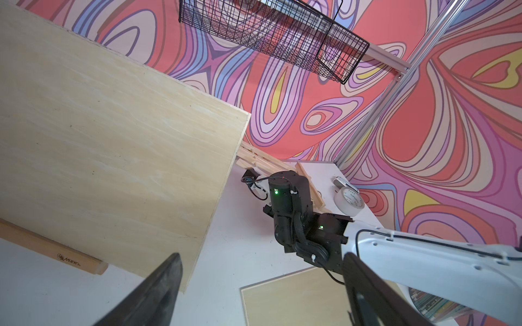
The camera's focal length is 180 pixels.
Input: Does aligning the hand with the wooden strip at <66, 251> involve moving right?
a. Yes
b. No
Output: b.
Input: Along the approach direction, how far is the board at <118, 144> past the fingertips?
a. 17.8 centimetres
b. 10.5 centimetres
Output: a.
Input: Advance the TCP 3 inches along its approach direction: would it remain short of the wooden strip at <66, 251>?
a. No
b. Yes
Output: b.
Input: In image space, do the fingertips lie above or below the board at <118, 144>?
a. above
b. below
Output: b.
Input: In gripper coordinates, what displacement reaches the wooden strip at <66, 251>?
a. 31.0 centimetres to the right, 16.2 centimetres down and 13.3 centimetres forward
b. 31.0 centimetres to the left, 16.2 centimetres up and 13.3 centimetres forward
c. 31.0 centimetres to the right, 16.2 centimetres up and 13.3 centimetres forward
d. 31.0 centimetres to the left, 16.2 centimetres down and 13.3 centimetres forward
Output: d.
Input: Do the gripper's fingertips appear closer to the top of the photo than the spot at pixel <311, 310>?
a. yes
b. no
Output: a.
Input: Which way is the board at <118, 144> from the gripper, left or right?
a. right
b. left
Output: b.
